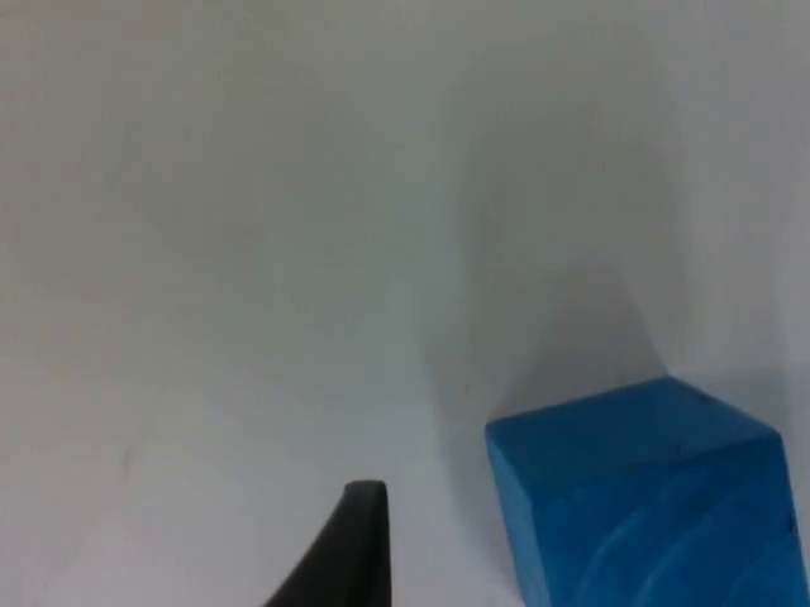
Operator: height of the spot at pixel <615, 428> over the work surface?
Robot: 28 mm
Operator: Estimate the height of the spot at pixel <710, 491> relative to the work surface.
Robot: 53 mm
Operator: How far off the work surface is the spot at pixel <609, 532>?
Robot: 52 mm
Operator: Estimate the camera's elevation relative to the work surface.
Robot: 196 mm
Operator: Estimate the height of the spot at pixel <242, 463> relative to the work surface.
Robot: 0 mm
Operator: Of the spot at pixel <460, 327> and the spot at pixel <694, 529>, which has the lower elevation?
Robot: The spot at pixel <460, 327>
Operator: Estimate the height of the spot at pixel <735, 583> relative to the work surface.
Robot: 53 mm
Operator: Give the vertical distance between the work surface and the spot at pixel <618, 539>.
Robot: 52 mm
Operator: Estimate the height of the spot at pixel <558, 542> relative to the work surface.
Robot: 52 mm
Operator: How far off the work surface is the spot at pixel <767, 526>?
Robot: 53 mm
